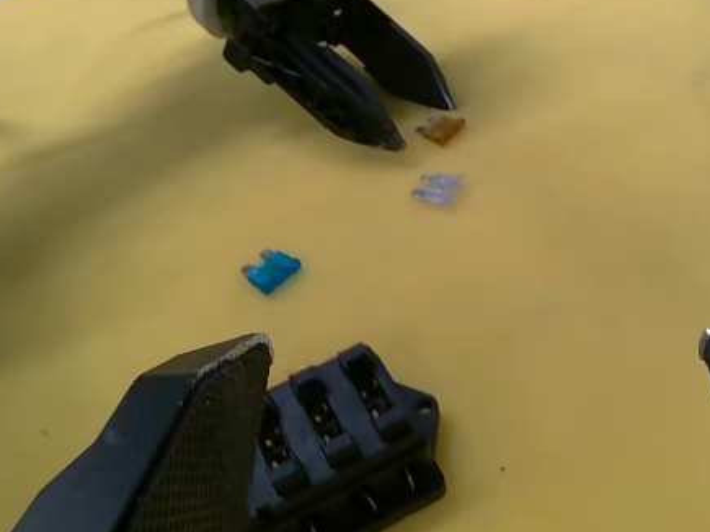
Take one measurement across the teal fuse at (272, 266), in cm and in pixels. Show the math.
Real span ≈ 1.9 cm
Endpoints: (251, 285), (288, 254)
Span in pixels = sqrt((288 - 251)^2 + (285 - 254)^2) = 48 px
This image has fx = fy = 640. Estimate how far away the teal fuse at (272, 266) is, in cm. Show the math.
Depth = focal length * real span / span in pixels = 640 * 1.9 / 48 = 25.3 cm
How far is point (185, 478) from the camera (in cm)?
6.9
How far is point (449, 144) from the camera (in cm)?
31.2
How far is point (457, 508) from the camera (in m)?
0.201
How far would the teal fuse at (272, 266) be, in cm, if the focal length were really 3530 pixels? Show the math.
Depth = focal length * real span / span in pixels = 3530 * 1.9 / 48 = 139.7 cm
